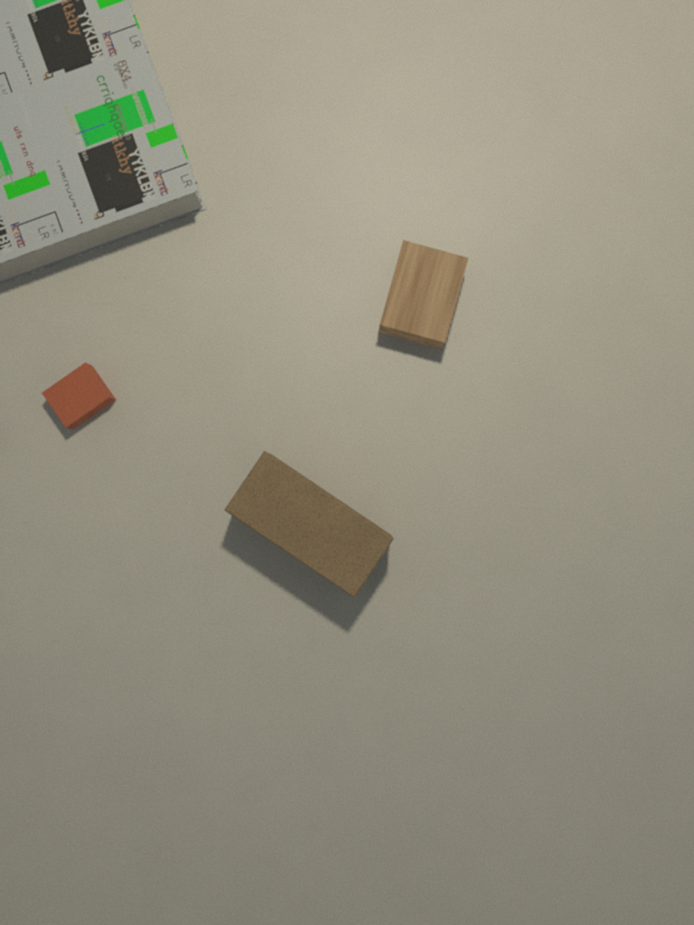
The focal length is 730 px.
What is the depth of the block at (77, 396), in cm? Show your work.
True size ≈ 3.2 cm
Opposite edges: (55, 412), (101, 380)
Size in the image = √((101 - 55)² + (412 - 380)²) = 56 px
Distance = focal length × true size / size in the image = 730 × 3.2 / 56 = 41.7 cm
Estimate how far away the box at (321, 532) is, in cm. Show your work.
True size ≈ 8.3 cm
Opposite edges: (244, 480), (374, 567)
Size in the image = √((374 - 244)² + (567 - 480)²) = 156 px
Distance = focal length × true size / size in the image = 730 × 8.3 / 156 = 38.8 cm
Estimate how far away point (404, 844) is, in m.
0.42
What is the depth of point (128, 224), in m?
0.41
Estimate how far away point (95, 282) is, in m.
0.43
